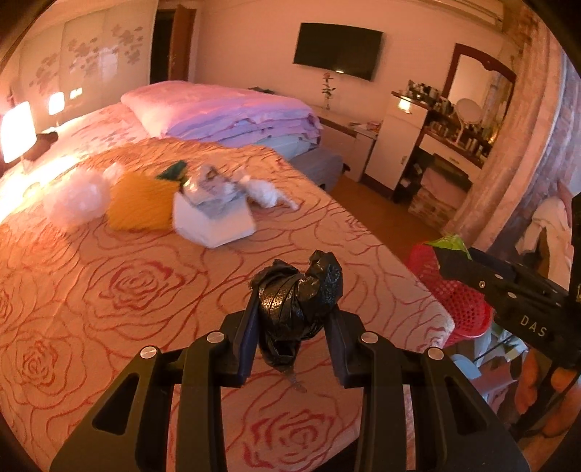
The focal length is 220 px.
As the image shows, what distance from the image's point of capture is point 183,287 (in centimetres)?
17.1

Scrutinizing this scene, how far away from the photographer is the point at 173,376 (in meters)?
0.061

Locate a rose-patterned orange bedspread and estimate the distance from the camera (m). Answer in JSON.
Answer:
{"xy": [108, 290], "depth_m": 0.145}

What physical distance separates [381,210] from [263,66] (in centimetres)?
230.8

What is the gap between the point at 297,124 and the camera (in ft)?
3.320

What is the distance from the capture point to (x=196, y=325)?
150 mm

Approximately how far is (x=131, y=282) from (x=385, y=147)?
1.653m

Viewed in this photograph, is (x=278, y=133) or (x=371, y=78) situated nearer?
(x=278, y=133)

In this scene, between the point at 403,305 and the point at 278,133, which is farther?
the point at 278,133

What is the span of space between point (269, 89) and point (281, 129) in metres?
1.930

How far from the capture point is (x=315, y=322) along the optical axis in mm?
95

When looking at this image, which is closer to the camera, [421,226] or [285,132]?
[285,132]

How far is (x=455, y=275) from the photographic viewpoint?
0.444 feet

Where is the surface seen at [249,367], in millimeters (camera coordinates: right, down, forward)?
(-15, 46, 72)

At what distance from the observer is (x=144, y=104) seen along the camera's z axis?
81.3 centimetres

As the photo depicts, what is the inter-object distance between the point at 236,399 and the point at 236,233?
5.65 inches

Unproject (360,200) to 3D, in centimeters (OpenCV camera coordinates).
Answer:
(48.9, -28.8, 149.8)

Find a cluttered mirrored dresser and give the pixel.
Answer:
(468, 119)

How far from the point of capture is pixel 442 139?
1093mm
